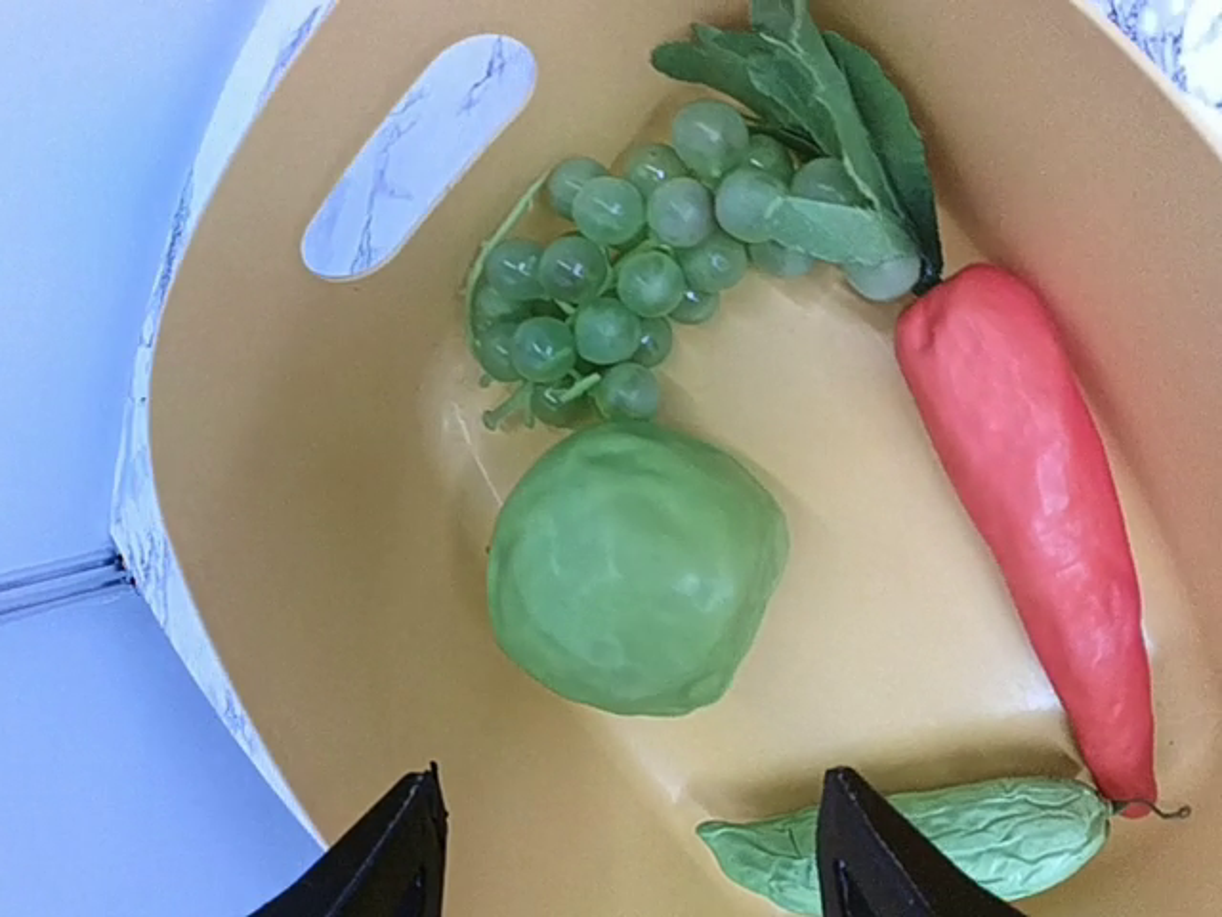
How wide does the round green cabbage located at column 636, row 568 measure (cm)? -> 6.6 centimeters
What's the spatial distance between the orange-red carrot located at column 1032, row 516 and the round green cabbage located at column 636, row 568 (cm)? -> 9.1 centimeters
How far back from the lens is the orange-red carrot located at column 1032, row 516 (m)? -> 0.127 meters
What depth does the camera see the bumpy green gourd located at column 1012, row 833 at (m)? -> 0.137 meters
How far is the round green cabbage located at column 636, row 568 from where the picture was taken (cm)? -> 13.4 centimeters
